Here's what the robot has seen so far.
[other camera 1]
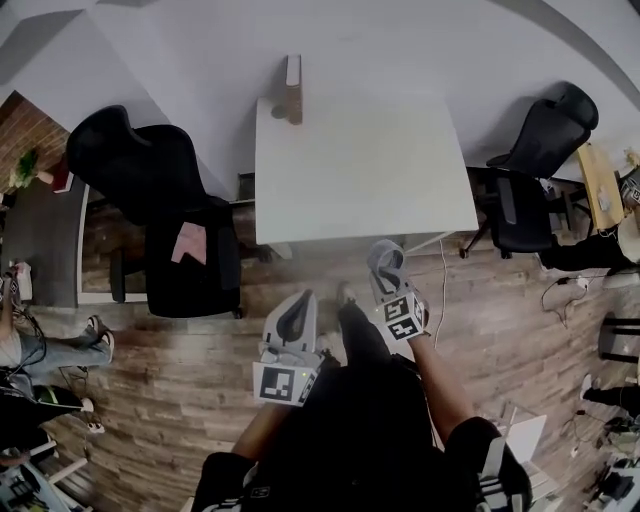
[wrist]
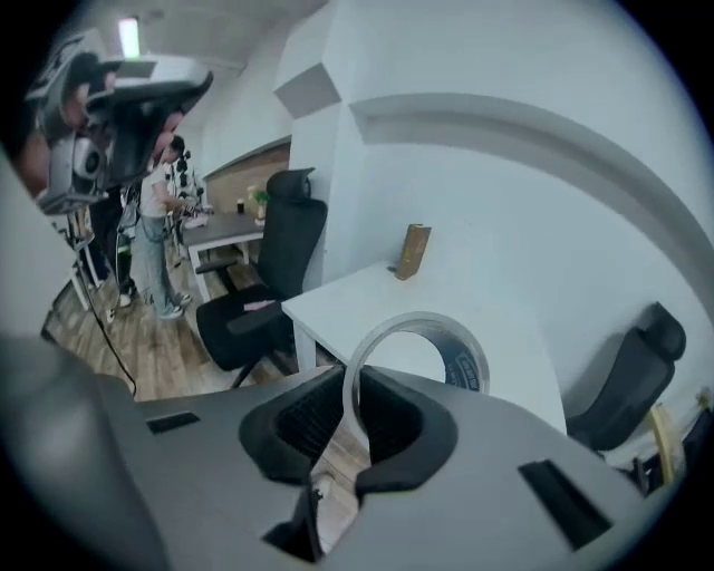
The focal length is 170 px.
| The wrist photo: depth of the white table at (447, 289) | 27.5 in |
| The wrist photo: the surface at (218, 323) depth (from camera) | 26.9 in |
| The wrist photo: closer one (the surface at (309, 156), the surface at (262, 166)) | the surface at (309, 156) |
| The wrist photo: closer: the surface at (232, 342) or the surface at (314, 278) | the surface at (232, 342) |
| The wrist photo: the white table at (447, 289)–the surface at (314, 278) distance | 28.4 in |
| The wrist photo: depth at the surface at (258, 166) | 56.8 in |
